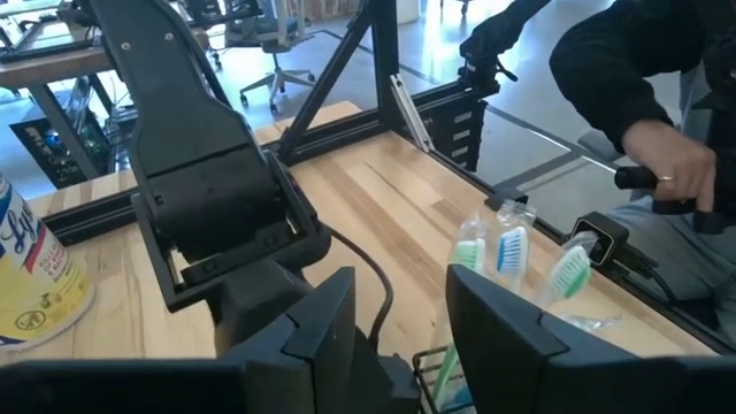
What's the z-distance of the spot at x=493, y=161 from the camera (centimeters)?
218.2 cm
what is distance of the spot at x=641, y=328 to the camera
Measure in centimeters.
36.5 cm
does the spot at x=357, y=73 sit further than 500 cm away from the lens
no
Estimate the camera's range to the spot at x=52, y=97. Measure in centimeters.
148.4 cm
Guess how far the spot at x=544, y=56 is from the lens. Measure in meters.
3.460 m
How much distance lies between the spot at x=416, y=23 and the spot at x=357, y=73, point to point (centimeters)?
166.6 cm
